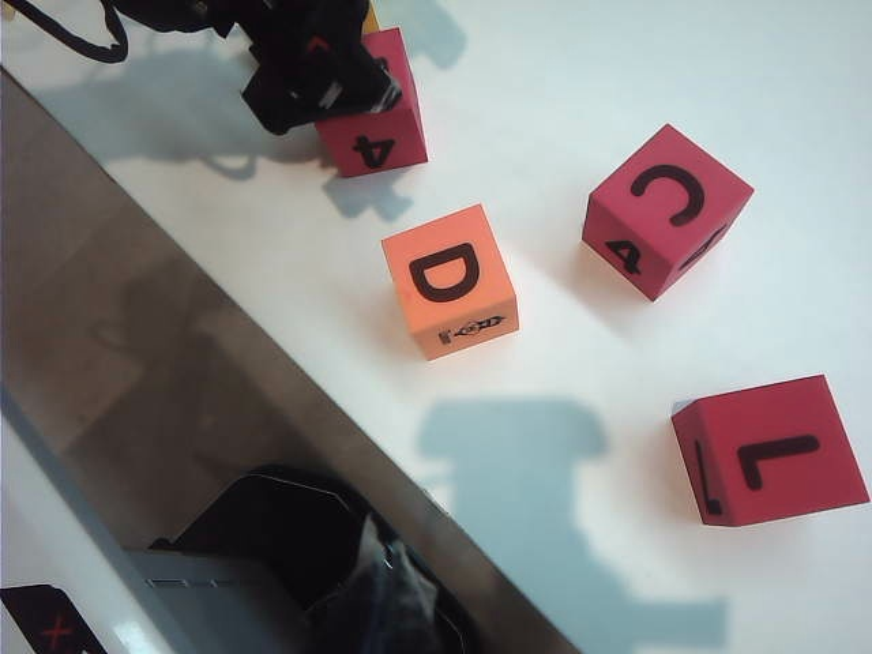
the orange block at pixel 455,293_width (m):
0.049
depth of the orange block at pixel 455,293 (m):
0.279
